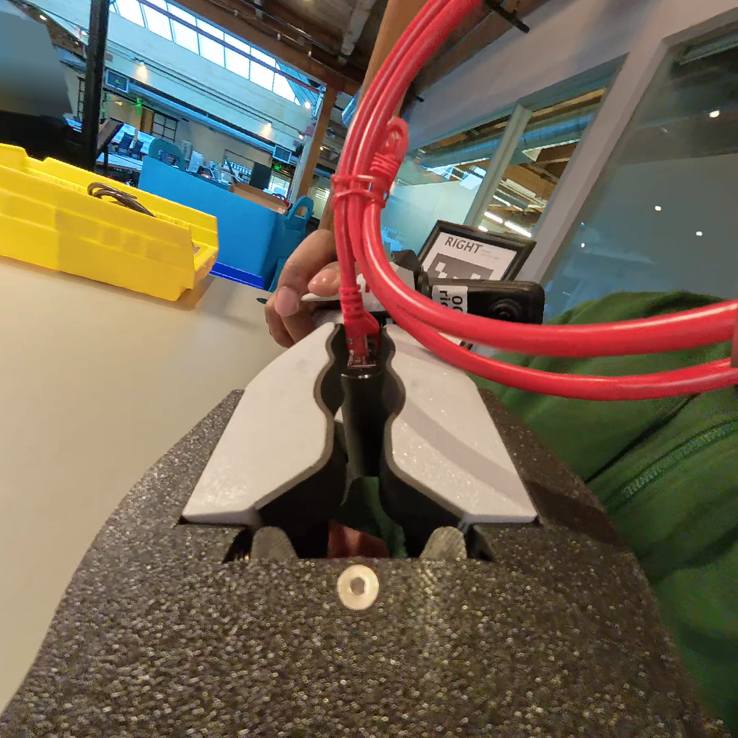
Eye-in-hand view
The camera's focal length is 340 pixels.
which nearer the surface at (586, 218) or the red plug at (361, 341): red plug at (361, 341)
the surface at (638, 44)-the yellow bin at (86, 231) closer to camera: yellow bin at (86, 231)
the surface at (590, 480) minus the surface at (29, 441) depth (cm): 8.7
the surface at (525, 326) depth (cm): 7.5
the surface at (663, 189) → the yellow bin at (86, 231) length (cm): 233.2
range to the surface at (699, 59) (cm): 164.5
